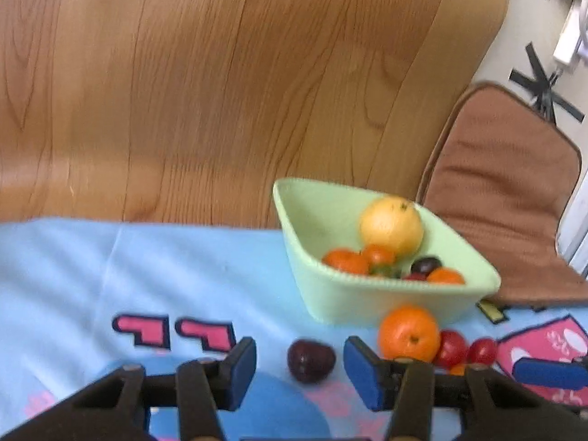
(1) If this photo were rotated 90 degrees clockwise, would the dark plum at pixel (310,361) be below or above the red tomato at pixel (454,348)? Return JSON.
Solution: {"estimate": "above"}
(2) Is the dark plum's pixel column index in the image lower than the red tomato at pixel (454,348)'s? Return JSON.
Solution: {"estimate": "yes"}
